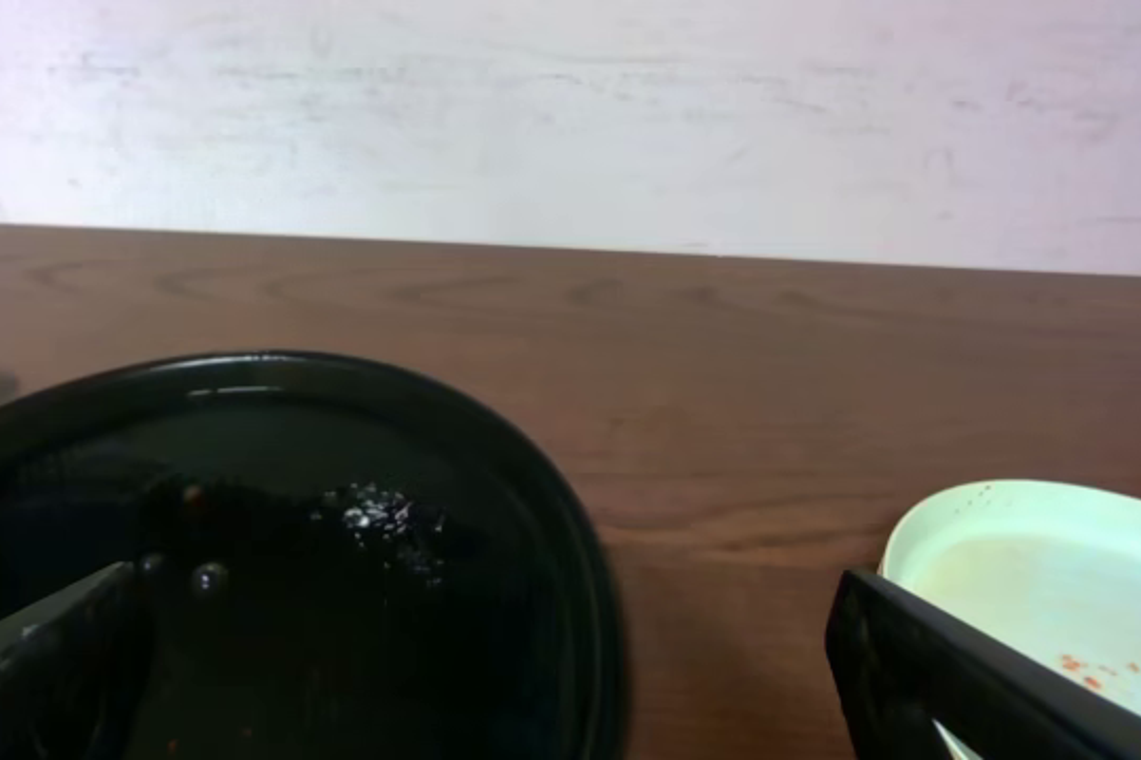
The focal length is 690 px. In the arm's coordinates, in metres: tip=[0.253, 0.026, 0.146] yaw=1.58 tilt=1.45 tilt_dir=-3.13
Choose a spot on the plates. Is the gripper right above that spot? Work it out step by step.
Plates: at (1049, 581)
Where the gripper would land: below the image
Error right in the image ~ 0.233 m
Error up in the image ~ 0.137 m
Image right, in the arm's axes = (cos(yaw), sin(yaw)) = (cos(1.58), sin(1.58)) = (-0.009, 1.000)
Image up, in the arm's axes = (-sin(yaw), cos(yaw)) = (-1.000, -0.009)
Move = error right * image right + error up * image up = 0.233 * (-0.009, 1.000) + 0.137 * (-1.000, -0.009) = (-0.139, 0.232) m
New position = tip + move = (0.253, 0.026) + (-0.139, 0.232) = (0.114, 0.258) m
Length of the move = sqrt((-0.139)**2 + 0.232**2) = 0.270 m
Lined up (within 0.02 m)? 0.270 >= 0.02, so no
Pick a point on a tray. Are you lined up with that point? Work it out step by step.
Tray: at (298, 528)
Where the gripper would land: below the image
Error right in the image ~ -0.090 m
Error up in the image ~ 0.171 m
Image right, in the arm's axes = (cos(yaw), sin(yaw)) = (cos(1.58), sin(1.58)) = (-0.009, 1.000)
Image up, in the arm's axes = (-sin(yaw), cos(yaw)) = (-1.000, -0.009)
Move = error right * image right + error up * image up = -0.090 * (-0.009, 1.000) + 0.171 * (-1.000, -0.009) = (-0.170, -0.092) m
New position = tip + move = (0.253, 0.026) + (-0.170, -0.092) = (0.083, -0.066) m
Length of the move = sqrt((-0.170)**2 + (-0.092)**2) = 0.193 m
Lined up (within 0.02 m)? 0.193 >= 0.02, so no
